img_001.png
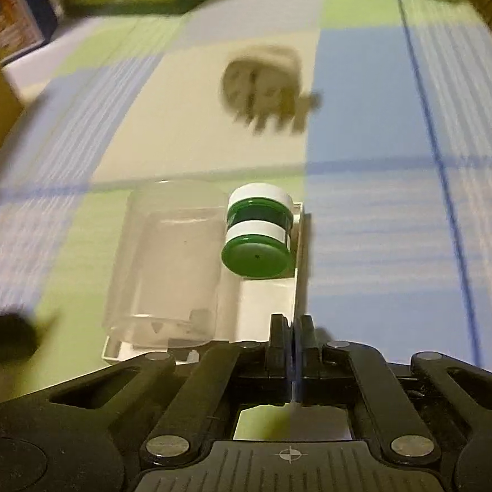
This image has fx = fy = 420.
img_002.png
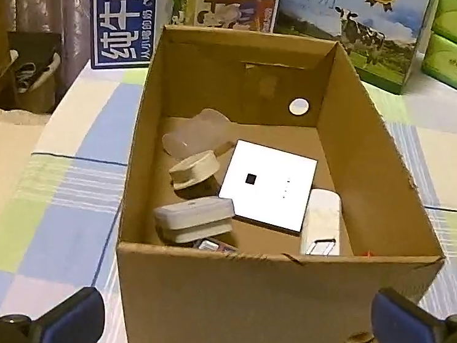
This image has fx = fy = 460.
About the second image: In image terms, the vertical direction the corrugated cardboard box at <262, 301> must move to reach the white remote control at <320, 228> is up.
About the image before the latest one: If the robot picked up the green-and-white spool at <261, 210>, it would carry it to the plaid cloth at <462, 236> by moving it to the right in the frame.
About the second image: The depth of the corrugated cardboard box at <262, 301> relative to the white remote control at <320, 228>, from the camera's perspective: closer.
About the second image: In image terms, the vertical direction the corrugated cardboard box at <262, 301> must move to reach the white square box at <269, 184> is up.
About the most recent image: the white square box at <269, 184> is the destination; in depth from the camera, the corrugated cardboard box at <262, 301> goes farther
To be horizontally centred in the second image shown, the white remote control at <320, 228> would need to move left.
